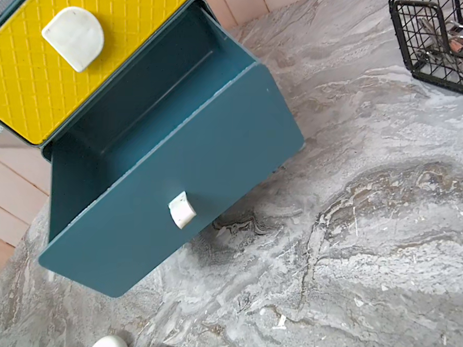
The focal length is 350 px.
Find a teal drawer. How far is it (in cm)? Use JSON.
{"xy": [192, 128], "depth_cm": 20.8}
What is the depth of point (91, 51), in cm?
27.0
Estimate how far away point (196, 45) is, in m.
0.361
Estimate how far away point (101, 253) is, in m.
0.238
